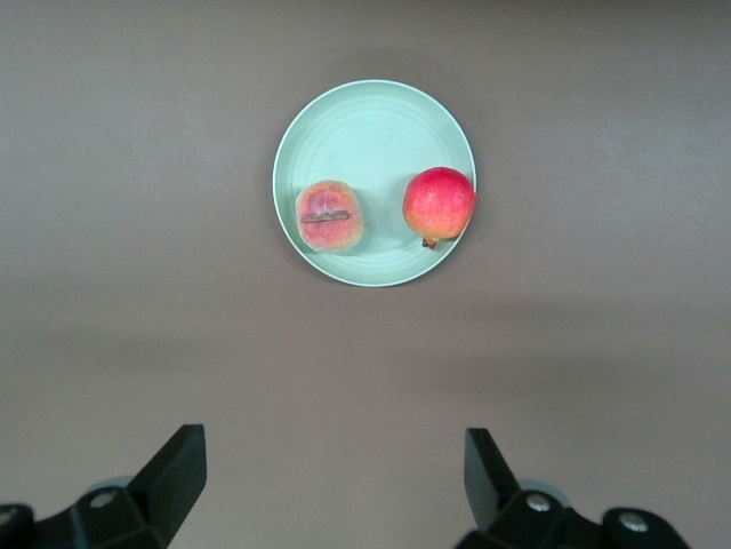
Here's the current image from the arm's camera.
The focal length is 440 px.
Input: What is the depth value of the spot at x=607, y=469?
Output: 56 cm.
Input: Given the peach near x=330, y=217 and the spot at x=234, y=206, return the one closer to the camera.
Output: The peach near x=330, y=217.
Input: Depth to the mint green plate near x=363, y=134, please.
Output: 50 cm.
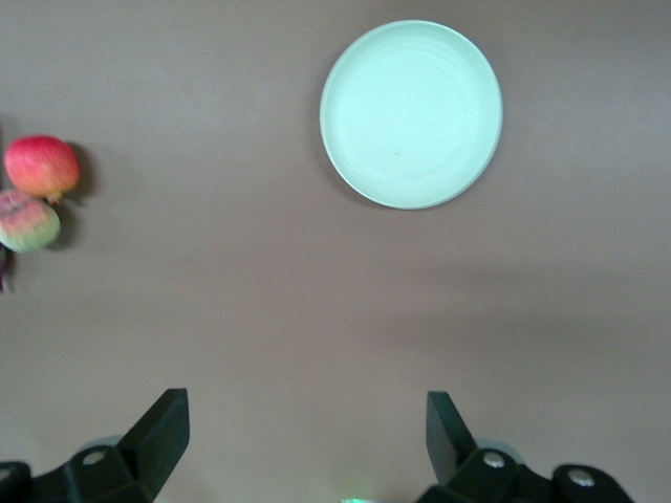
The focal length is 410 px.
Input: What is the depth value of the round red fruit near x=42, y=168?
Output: 49 cm.
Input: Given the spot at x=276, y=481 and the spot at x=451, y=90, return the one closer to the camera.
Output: The spot at x=451, y=90.
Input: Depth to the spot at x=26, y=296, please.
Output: 60 cm.
